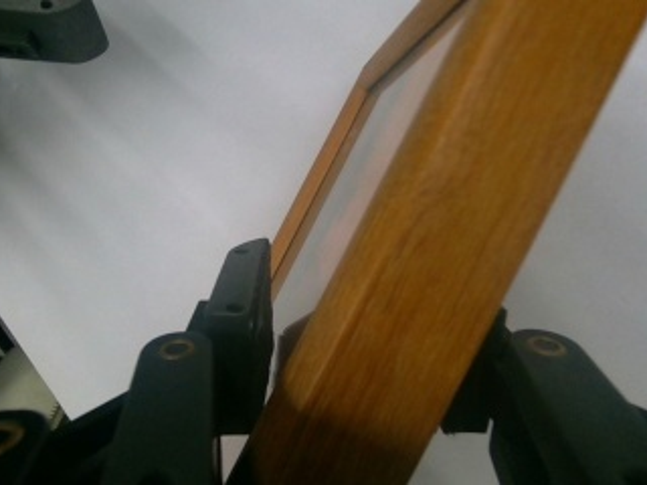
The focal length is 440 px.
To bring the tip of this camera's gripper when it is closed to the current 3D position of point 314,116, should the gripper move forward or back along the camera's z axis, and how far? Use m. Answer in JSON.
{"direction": "forward", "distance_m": 0.076}

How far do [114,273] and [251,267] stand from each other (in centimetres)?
13.6

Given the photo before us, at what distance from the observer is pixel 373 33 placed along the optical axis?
188mm

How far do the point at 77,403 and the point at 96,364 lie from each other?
2.0 cm

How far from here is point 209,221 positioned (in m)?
0.193

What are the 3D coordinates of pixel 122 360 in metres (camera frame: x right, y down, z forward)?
(-0.091, 0.053, 0.193)

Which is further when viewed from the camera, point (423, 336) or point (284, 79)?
point (284, 79)

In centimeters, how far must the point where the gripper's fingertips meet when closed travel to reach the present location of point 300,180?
8.1

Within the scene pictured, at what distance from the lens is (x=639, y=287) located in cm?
15.4

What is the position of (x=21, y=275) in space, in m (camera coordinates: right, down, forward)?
(-0.152, 0.017, 0.211)

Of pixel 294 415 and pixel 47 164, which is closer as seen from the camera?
pixel 294 415

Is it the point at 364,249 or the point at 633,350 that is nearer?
the point at 364,249

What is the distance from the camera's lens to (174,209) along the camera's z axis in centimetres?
19.7

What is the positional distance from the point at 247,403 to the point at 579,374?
0.168ft

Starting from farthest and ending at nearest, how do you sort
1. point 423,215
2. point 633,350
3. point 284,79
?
point 284,79
point 633,350
point 423,215

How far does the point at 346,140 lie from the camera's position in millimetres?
166

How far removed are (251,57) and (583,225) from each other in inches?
6.01

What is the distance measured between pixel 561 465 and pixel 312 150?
15.2 cm

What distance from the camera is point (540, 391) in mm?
62

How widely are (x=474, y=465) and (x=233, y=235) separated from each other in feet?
0.418

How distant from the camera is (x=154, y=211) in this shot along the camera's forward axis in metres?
0.199

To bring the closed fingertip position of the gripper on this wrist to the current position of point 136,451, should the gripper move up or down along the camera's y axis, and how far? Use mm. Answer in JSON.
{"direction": "down", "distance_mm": 18}

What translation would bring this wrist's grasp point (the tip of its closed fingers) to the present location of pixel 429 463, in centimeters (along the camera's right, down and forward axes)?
(3.6, 7.4, 4.8)

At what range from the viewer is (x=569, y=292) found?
0.521ft

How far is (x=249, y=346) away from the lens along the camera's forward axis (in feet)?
0.241

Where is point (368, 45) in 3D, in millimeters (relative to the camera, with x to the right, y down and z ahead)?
(19, -84, 188)

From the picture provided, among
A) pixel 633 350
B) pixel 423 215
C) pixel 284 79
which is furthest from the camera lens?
pixel 284 79
